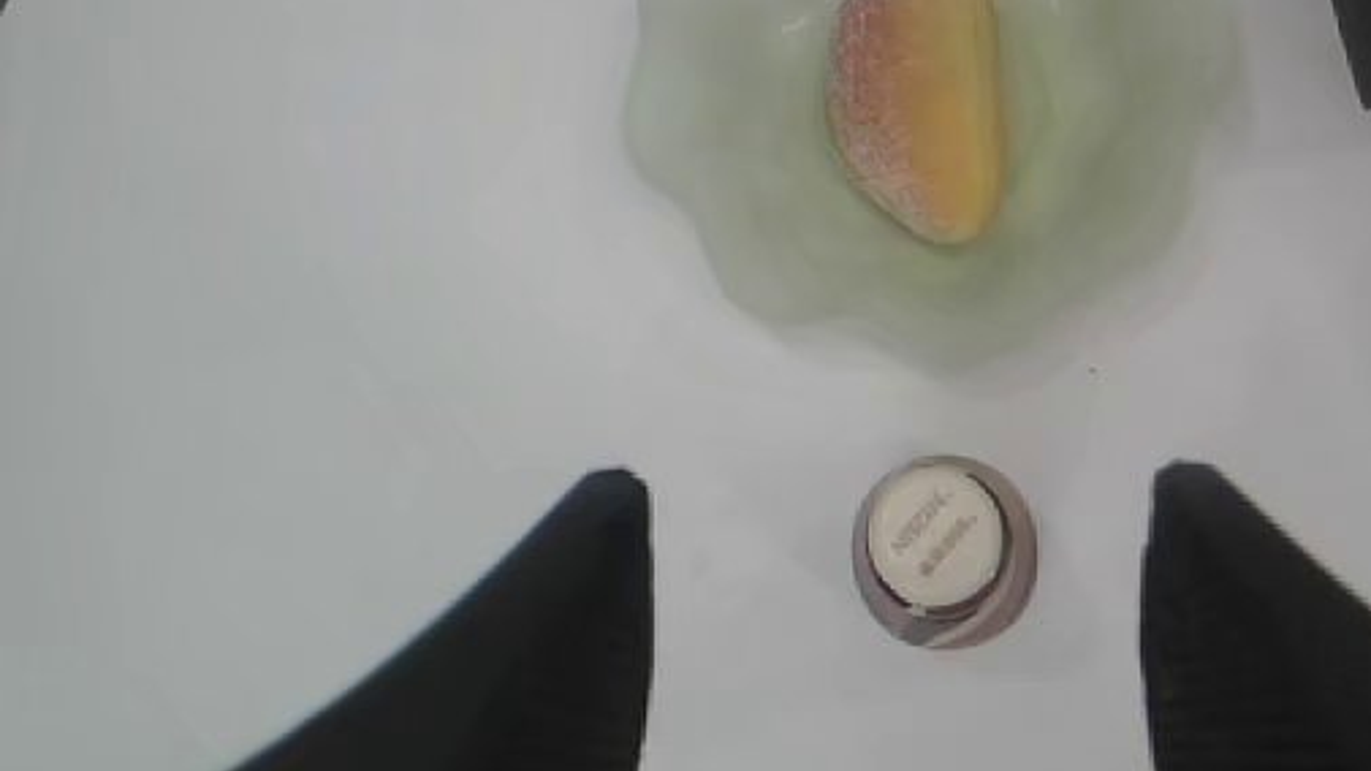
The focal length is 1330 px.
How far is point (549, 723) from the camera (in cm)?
8.9
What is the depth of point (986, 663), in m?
0.464
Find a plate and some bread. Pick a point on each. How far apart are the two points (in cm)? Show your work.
Plate: pixel (1119, 31), depth ≈ 50.8 cm
Bread: pixel (913, 71), depth ≈ 46.0 cm
Difference in the image plane ≈ 8.3 cm
Depth difference = 50.8 - 46.0 = 4.8 cm
Straight-line distance = sqrt(difference in the image plane^2 + depth difference^2) = sqrt(8.3^2 + 4.8^2) = 9.6 cm
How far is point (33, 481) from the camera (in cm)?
51.3
